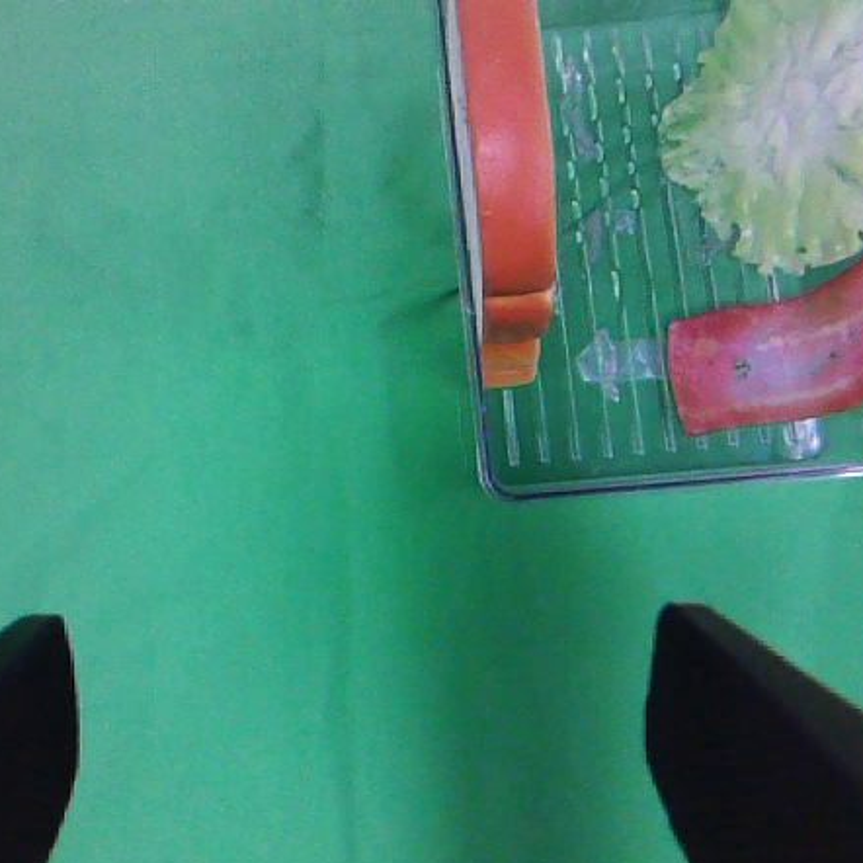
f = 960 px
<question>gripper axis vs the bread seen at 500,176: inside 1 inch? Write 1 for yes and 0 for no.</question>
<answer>0</answer>
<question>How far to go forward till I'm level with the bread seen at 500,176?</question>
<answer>~12.6 centimetres.</answer>
